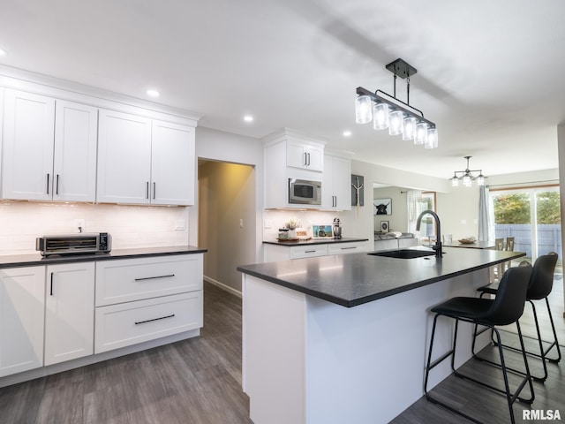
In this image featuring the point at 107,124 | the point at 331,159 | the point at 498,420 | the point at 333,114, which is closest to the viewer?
the point at 498,420

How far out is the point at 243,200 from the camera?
14.1 feet

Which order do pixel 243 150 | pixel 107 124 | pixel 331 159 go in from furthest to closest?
1. pixel 331 159
2. pixel 243 150
3. pixel 107 124

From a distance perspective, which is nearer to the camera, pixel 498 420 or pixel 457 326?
pixel 498 420

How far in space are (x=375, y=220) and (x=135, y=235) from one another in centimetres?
818

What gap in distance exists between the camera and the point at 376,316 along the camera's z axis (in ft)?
5.05

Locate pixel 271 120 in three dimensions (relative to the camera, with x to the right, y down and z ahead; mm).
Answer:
(-136, -1126, 3324)

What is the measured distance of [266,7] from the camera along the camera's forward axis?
5.11ft

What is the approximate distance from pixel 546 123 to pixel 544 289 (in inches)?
98.0

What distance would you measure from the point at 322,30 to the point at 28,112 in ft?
8.03

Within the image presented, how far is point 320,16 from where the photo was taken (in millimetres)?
1615

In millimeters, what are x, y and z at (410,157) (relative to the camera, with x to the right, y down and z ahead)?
(2525, -1067, 5301)

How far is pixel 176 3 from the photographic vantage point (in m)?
1.53

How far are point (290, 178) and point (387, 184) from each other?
3.50 meters

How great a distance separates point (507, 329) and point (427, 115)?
2594mm

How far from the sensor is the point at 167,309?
266 cm

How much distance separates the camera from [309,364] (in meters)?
1.24

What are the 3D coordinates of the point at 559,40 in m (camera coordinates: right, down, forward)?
(1.87, -1.16, 1.82)

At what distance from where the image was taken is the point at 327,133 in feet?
12.6

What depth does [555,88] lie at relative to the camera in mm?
2510

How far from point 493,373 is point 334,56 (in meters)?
2.78

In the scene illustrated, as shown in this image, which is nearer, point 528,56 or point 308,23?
point 308,23

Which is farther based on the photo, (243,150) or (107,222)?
(243,150)
